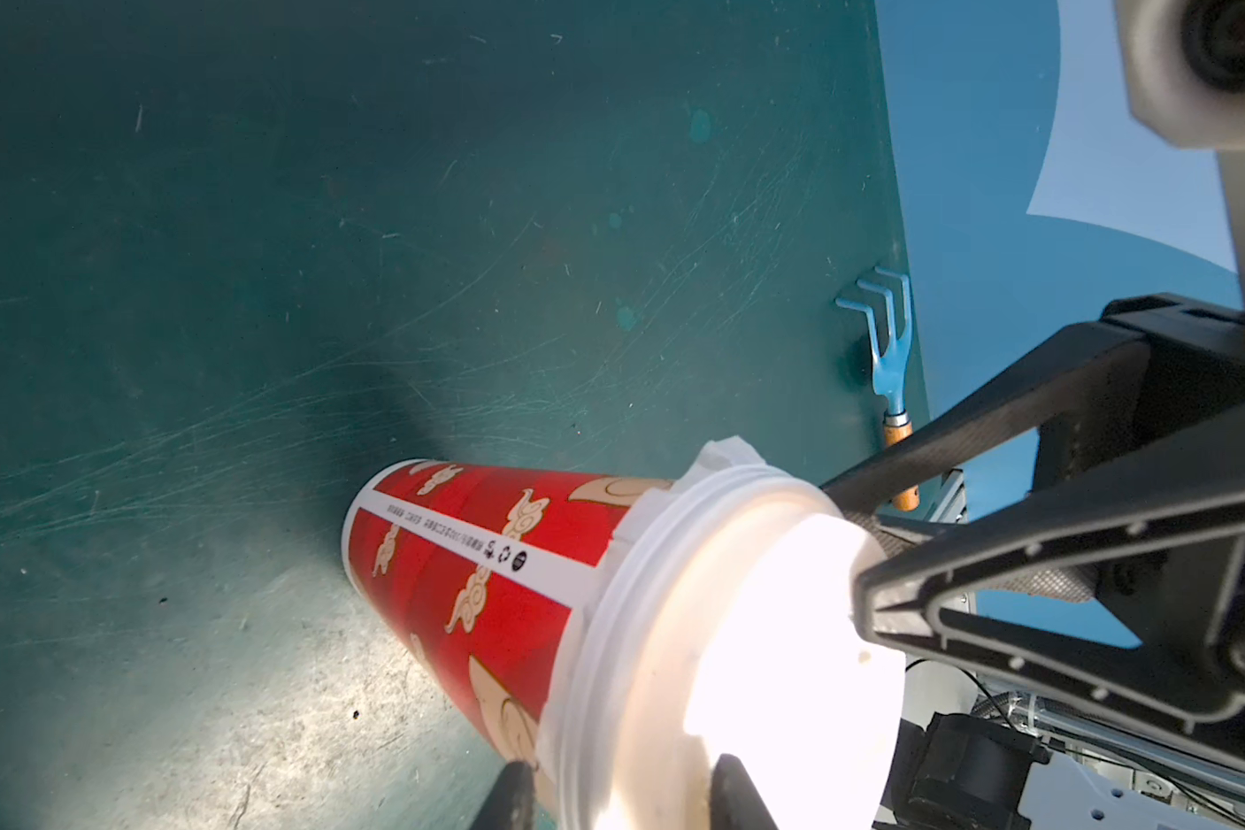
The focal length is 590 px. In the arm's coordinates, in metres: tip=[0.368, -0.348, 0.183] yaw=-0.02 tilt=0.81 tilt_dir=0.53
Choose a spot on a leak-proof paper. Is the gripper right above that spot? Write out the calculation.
Leak-proof paper: pixel (724, 455)
Spot straight below the gripper: (620, 765)
Gap right in the picture: about 0.035 m
Gap up in the picture: about 0.043 m
Picture right, in the arm's axes = (cos(yaw), sin(yaw)) = (cos(-0.02), sin(-0.02)) = (1.000, -0.020)
Picture up, in the arm's axes = (-sin(yaw), cos(yaw)) = (0.020, 1.000)
Move = gap right * picture right + gap up * picture up = 0.035 * (1.000, -0.020) + 0.043 * (0.020, 1.000) = (0.036, 0.042) m
Target = tip + move = (0.368, -0.348) + (0.036, 0.042) = (0.404, -0.306) m
Distance to move = sqrt(0.036^2 + 0.042^2) = 0.055 m
Lined up (within 0.02 m)? 0.055 >= 0.02, so no
